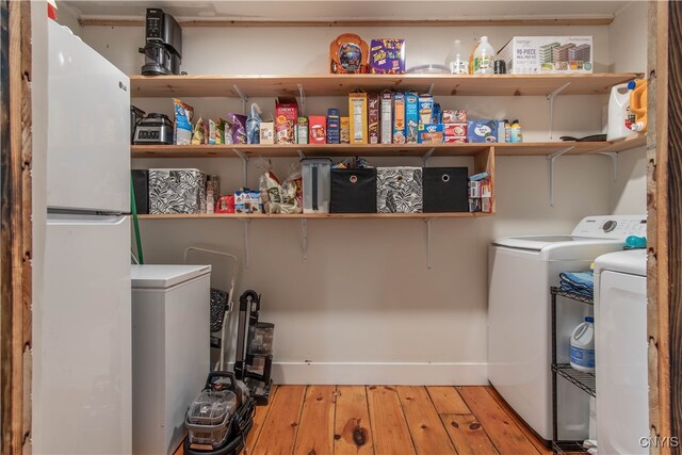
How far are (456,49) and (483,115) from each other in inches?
17.5

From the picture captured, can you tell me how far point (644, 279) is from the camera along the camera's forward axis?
1037 mm

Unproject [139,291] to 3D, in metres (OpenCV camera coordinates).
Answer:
(-0.87, 0.27, 1.36)

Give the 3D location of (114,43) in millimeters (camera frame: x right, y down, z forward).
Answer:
(-1494, -1216, 2092)

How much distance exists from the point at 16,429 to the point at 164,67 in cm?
196

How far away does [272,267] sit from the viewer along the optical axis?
213 centimetres

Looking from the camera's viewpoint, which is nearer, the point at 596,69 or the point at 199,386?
the point at 199,386

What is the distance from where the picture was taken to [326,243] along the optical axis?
6.99ft

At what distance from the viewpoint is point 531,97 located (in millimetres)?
2092

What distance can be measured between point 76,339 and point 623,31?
312 centimetres

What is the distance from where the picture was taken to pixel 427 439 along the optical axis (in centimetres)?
158

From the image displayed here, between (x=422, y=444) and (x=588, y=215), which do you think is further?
(x=588, y=215)

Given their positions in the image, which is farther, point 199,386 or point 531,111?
point 531,111

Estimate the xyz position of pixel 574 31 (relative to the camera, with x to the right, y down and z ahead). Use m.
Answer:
(1.53, -1.29, 2.08)

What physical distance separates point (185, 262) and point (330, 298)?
0.99m

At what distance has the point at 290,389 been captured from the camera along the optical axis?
2043mm

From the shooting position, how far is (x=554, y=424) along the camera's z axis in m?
1.47

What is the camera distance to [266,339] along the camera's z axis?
78.0 inches

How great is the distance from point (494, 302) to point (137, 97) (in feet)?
8.71

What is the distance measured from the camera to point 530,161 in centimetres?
210

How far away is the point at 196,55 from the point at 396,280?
2.01 m
